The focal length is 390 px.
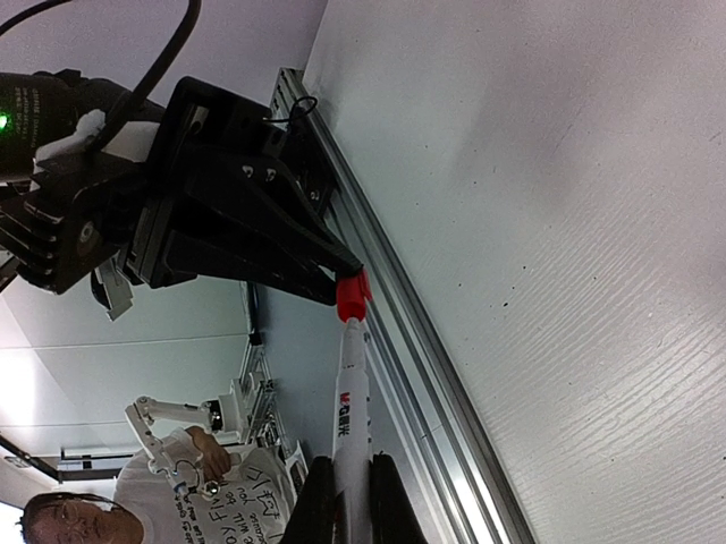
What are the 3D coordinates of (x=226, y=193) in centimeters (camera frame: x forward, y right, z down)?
(15.1, -5.2, -3.2)

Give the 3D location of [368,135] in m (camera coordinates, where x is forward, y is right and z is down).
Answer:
(0.417, 0.014, -0.152)

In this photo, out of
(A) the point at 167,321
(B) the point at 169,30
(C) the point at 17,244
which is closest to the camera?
(C) the point at 17,244

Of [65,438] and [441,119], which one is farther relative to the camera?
[65,438]

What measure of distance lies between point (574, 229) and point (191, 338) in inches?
69.82

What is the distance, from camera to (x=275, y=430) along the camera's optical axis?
2.762 feet

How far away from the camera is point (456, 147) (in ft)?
0.958

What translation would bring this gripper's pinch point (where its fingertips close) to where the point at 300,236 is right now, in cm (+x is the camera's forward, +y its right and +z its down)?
(6.4, -2.5, -6.6)

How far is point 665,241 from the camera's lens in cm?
15.4

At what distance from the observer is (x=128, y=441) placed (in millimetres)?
2526

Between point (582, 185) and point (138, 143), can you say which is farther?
point (582, 185)

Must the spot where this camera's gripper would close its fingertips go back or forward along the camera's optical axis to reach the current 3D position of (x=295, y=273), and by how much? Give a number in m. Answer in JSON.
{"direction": "forward", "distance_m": 0.070}

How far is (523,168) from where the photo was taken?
236 mm

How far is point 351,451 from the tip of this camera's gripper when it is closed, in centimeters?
0.9

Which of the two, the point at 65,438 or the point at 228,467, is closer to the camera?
the point at 228,467

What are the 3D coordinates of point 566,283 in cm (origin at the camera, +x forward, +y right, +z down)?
(21.2, 12.7, 0.7)

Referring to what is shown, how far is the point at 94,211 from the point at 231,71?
57.5 centimetres

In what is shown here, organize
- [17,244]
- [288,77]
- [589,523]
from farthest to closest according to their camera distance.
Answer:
[288,77] → [589,523] → [17,244]

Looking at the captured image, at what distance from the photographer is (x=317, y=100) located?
0.542 metres

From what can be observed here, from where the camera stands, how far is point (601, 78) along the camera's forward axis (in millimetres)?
174

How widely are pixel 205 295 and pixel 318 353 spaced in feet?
3.632

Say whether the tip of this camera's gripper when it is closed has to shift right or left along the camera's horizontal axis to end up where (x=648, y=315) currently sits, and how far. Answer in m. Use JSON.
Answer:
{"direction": "right", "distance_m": 0.150}

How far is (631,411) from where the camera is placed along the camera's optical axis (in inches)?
6.67

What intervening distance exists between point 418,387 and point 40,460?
4.173 m

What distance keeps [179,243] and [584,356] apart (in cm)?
22.3

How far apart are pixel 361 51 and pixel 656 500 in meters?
0.503

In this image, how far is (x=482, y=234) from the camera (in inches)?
10.82
